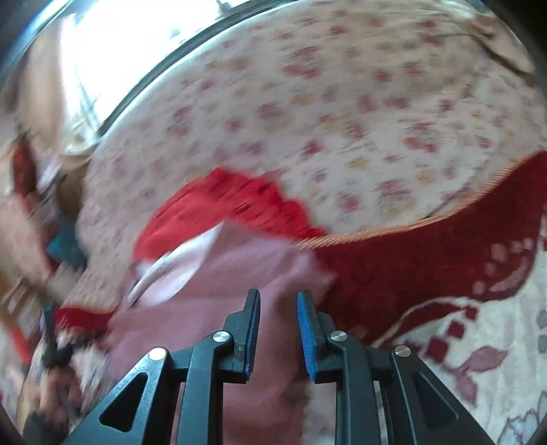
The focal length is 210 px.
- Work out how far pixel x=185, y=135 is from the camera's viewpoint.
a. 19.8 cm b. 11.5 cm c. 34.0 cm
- c. 34.0 cm
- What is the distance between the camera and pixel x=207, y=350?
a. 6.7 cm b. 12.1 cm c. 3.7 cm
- a. 6.7 cm
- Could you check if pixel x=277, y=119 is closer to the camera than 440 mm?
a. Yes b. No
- a. Yes
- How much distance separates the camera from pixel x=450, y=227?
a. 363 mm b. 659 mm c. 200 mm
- c. 200 mm
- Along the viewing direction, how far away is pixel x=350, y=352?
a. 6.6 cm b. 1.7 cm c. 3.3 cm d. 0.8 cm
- a. 6.6 cm
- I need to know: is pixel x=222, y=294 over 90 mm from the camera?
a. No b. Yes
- b. Yes
